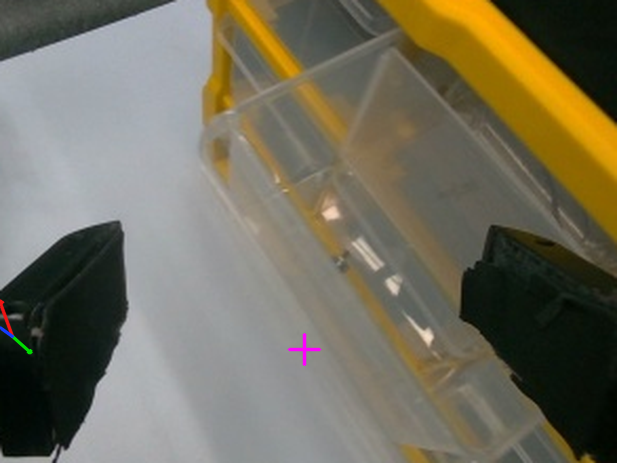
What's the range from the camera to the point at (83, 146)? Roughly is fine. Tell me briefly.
44 cm or so.
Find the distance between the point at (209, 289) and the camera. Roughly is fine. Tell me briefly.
It's 41 cm away.
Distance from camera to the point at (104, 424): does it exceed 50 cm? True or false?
false
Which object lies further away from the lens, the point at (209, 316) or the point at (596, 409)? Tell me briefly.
The point at (209, 316) is farther.
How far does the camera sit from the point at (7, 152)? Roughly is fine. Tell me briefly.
About 42 cm.
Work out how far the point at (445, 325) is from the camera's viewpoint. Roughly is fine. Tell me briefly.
Depth: 24 cm.
